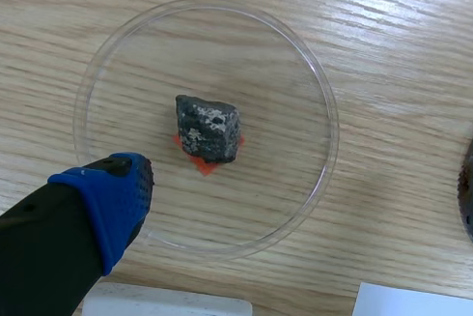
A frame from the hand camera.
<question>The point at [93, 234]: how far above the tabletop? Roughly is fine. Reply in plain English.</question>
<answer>Its height is 6 centimeters.</answer>
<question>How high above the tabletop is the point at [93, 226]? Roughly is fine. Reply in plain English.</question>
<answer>It's 6 centimeters up.</answer>
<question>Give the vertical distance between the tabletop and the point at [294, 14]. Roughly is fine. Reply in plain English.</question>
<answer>Its height is 0 centimeters.</answer>
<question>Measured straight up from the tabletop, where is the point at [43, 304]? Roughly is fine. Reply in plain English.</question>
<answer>It's 8 centimeters up.</answer>
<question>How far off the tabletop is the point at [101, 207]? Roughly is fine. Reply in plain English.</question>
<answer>Its height is 6 centimeters.</answer>
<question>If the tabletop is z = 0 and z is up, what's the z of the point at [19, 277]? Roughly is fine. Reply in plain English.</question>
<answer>Its height is 8 centimeters.</answer>
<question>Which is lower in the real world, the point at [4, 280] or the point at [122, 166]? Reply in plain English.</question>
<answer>It's the point at [122, 166].</answer>
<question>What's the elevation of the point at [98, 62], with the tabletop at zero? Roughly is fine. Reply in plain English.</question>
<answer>It's 0 centimeters up.</answer>
